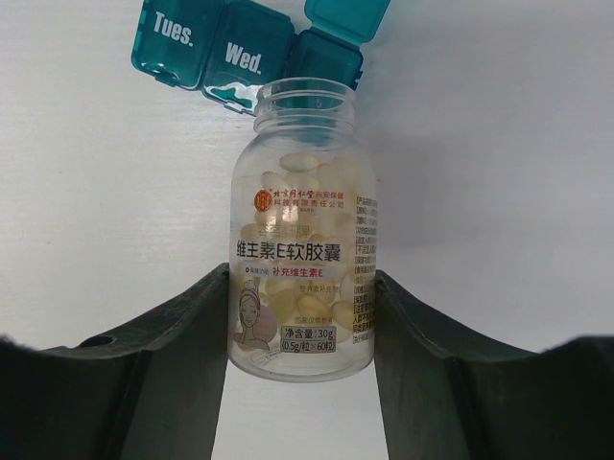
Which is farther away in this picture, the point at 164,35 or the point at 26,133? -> That's the point at 26,133.
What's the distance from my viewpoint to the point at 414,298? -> The point at 414,298 sits about 10.7 centimeters away.
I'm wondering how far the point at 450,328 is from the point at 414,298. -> My estimate is 2.2 centimeters.
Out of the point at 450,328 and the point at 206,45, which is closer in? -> The point at 450,328 is the nearer one.
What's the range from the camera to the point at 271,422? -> I'd say 23.3 centimeters.
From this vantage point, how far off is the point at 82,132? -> It's about 17.8 centimeters away.
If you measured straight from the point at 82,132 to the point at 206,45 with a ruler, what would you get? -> roughly 8.1 centimeters
